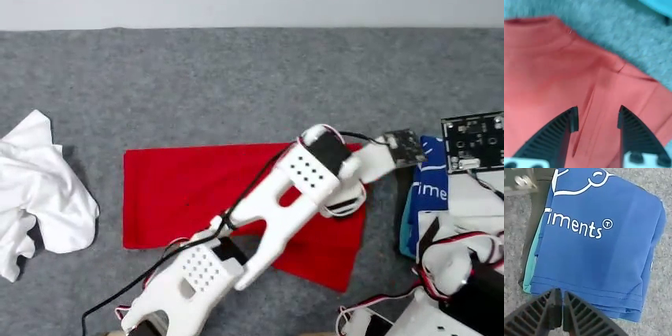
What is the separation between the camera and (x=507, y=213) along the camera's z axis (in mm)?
315

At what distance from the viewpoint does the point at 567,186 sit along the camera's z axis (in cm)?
28.6

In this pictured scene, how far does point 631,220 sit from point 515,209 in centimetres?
14.5

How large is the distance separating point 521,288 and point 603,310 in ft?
0.33

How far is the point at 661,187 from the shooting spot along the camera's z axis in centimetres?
42.4

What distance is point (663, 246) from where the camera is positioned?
0.40 meters

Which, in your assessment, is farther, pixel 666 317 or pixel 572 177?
pixel 666 317

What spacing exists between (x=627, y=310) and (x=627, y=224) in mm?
101

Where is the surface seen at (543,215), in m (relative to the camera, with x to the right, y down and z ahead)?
(-0.050, -0.041, 0.285)

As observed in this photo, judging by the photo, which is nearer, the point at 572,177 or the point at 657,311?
the point at 572,177

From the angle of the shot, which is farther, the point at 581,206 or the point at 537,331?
the point at 581,206

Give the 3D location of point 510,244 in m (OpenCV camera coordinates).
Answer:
(-0.095, -0.010, 0.309)

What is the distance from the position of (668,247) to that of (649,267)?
0.367ft

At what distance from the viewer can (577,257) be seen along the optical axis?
0.28 m

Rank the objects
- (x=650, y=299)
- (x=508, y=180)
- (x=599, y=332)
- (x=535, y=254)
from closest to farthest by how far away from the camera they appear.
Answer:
(x=599, y=332), (x=508, y=180), (x=535, y=254), (x=650, y=299)

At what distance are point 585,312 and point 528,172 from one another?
0.08 m

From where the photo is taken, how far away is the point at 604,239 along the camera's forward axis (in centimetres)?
29.2

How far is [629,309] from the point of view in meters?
0.30

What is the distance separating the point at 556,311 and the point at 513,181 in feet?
0.24

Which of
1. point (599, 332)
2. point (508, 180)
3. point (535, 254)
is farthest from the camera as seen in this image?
point (535, 254)

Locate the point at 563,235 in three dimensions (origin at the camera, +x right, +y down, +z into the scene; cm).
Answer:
(-2.7, -1.9, 27.9)

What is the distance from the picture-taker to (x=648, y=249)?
30.6cm

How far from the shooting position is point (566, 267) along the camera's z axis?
0.28 metres
